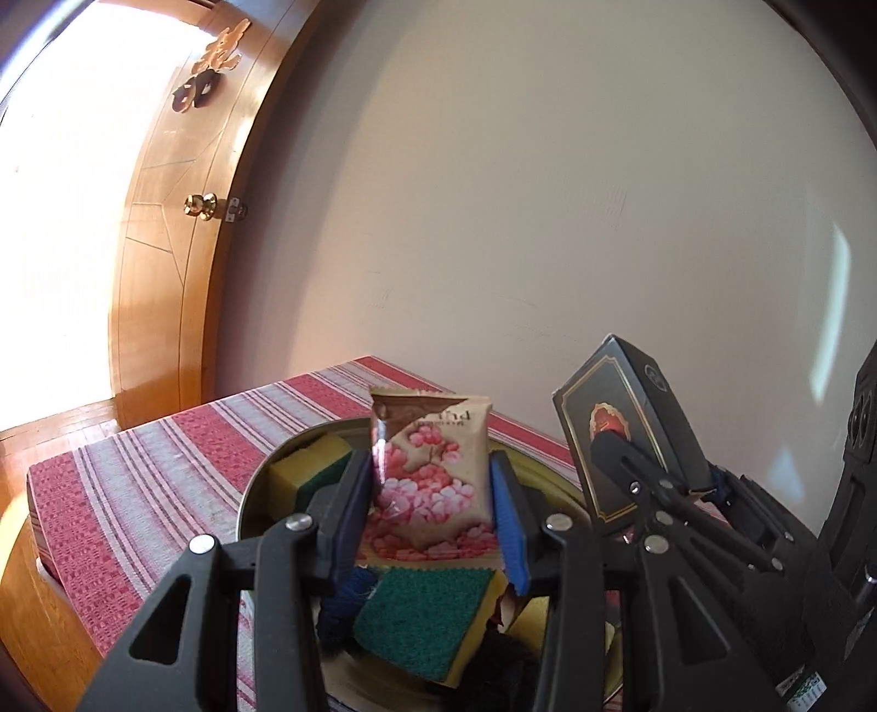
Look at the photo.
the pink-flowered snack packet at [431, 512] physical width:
3.8 cm
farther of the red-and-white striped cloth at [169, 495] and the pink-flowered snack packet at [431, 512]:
The red-and-white striped cloth
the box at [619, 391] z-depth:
14.5 cm
